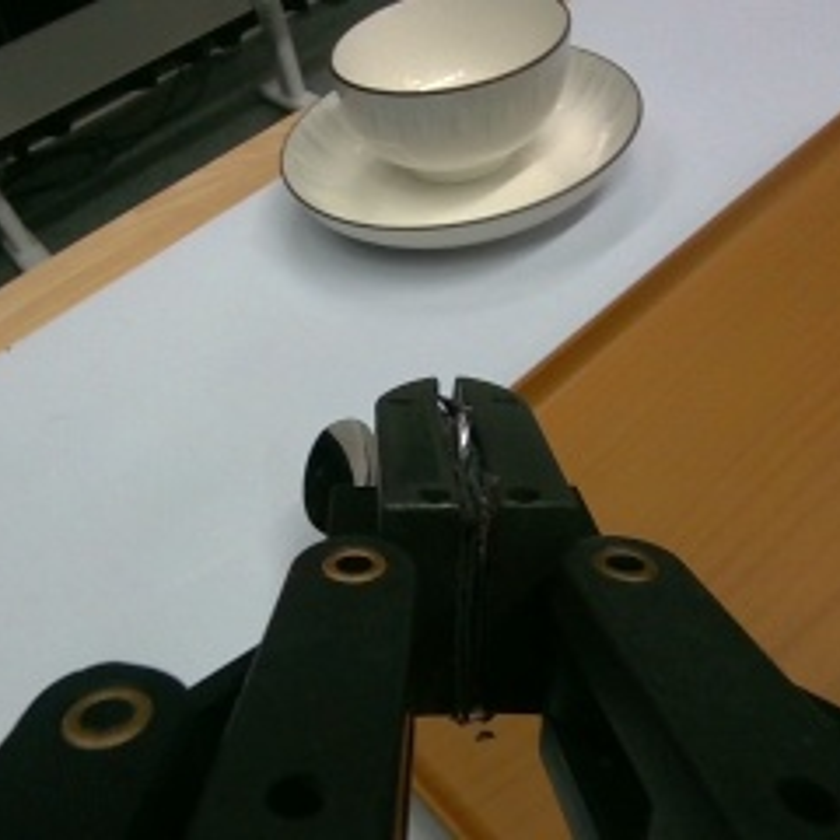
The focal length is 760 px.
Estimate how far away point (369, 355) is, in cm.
32.8
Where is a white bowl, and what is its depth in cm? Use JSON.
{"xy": [449, 64], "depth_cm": 40.2}
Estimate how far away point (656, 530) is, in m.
0.24
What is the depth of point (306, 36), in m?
2.21
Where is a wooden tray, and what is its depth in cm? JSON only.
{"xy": [824, 411], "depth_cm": 25.5}
